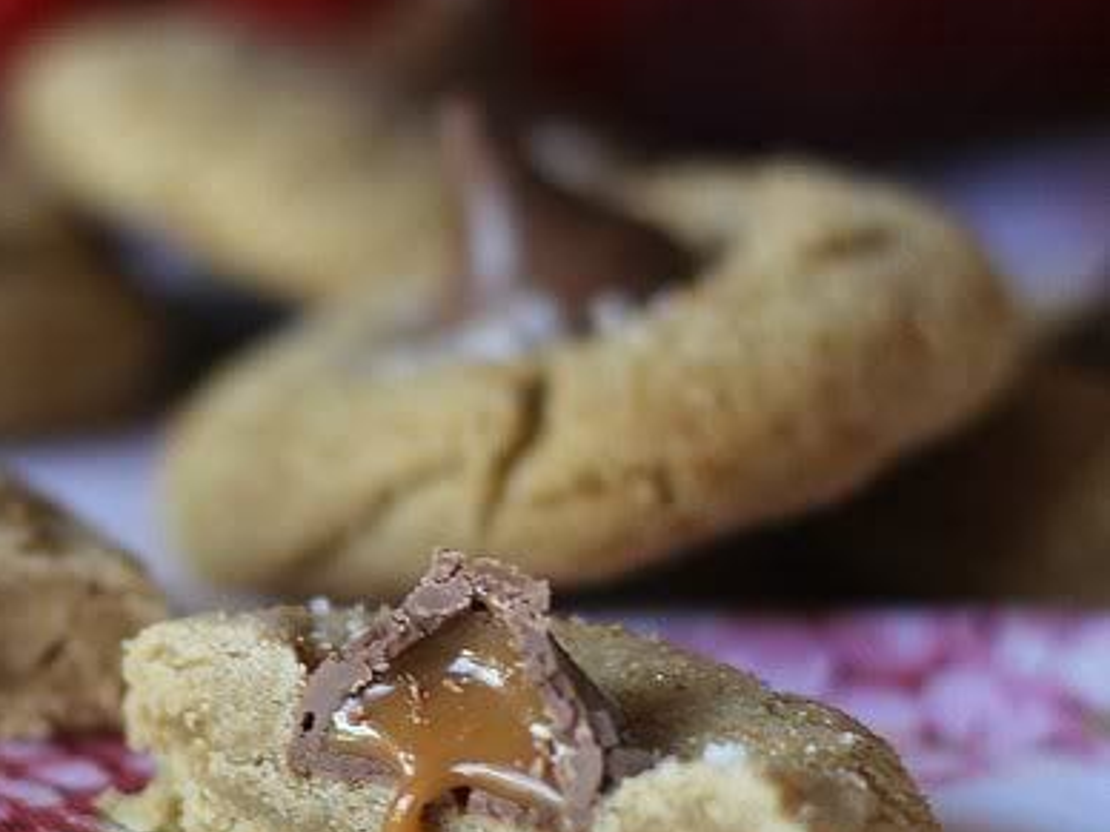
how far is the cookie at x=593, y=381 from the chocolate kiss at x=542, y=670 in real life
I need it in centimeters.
5.5 centimeters
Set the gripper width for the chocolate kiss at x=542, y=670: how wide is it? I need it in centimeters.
2.0 centimeters
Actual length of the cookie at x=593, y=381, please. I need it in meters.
0.067 meters
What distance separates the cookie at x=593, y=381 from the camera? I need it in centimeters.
27.0 centimeters
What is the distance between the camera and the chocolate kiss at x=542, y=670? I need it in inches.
8.6 inches
